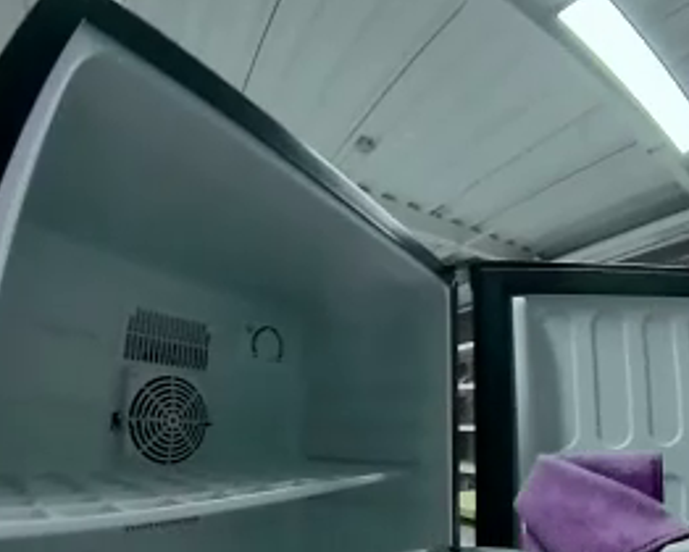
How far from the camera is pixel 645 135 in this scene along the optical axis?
6.226 ft

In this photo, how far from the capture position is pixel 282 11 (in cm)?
187.5

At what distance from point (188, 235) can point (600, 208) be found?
11.507 feet

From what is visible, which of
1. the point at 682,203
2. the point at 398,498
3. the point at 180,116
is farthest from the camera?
the point at 682,203

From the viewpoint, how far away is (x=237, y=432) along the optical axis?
16.40 inches

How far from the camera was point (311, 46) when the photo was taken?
2.05m

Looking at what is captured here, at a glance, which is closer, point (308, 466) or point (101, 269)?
point (101, 269)

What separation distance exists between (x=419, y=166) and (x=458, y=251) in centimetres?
107.1

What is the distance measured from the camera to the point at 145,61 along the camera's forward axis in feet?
0.60

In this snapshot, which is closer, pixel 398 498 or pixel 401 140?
pixel 398 498

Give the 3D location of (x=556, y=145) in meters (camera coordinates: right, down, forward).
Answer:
(1.359, -0.933, 2.428)

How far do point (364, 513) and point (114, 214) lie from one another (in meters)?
0.37

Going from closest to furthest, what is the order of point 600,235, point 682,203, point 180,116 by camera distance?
1. point 180,116
2. point 682,203
3. point 600,235

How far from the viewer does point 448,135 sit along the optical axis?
2567mm

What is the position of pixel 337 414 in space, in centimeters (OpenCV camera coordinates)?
(-1.2, 16.0, 45.3)

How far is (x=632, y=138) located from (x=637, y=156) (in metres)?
0.19

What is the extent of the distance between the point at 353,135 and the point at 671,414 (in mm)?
2635

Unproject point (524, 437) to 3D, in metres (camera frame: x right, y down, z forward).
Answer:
(0.169, 0.153, 0.331)

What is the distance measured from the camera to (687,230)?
233.2cm

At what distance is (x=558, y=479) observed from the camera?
16.0cm

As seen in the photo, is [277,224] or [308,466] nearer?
[277,224]

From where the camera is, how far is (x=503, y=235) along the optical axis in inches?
144.28

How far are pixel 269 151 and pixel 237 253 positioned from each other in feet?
0.47
